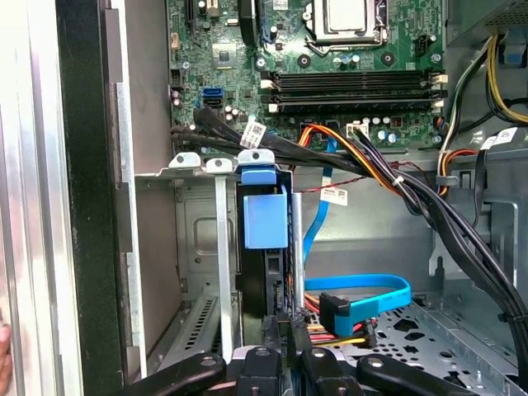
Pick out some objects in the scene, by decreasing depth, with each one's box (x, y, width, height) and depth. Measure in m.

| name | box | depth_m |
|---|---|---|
| green motherboard | [167, 0, 276, 148] | 0.289 |
| silver cpu socket | [303, 0, 86, 52] | 0.283 |
| black memory slot | [269, 95, 170, 19] | 0.265 |
| blue plastic latch | [243, 186, 45, 63] | 0.159 |
| blue plastic latch | [241, 166, 36, 19] | 0.153 |

